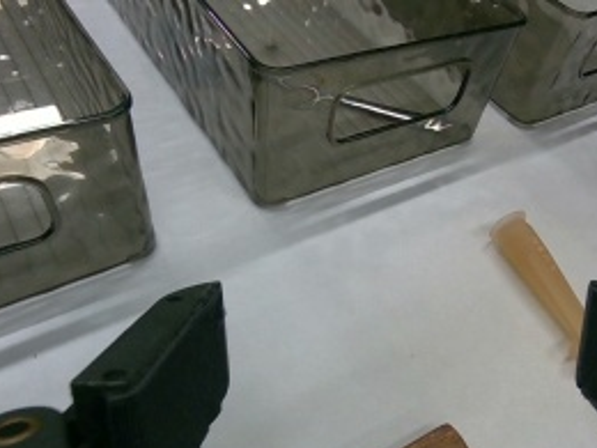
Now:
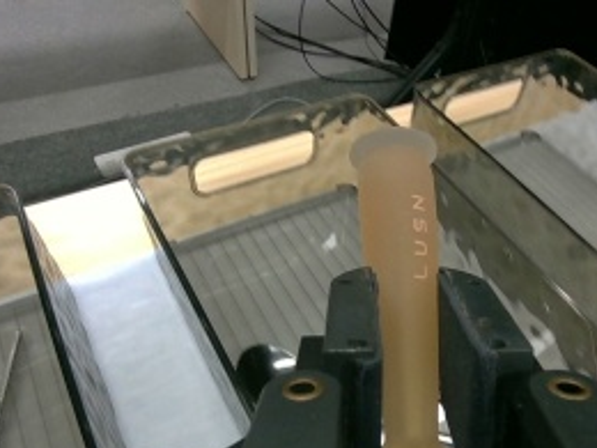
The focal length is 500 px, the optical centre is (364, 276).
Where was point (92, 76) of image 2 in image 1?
out of view
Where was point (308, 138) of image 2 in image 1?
out of view
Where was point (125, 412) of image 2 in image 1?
hidden
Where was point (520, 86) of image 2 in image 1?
out of view
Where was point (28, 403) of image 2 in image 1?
out of view
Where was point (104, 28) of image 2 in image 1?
out of view
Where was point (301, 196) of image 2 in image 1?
out of view
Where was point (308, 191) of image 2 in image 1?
out of view
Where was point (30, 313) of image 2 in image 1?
out of view
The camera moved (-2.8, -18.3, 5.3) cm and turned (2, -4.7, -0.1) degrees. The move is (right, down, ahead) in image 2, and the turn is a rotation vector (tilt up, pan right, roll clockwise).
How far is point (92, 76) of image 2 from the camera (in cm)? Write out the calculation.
In image 1: out of view, so can't triangulate
Depth by eye ≈ 160.2 cm
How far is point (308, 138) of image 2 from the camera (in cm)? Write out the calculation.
In image 1: out of view, so can't triangulate
Depth by eye ≈ 32.5 cm
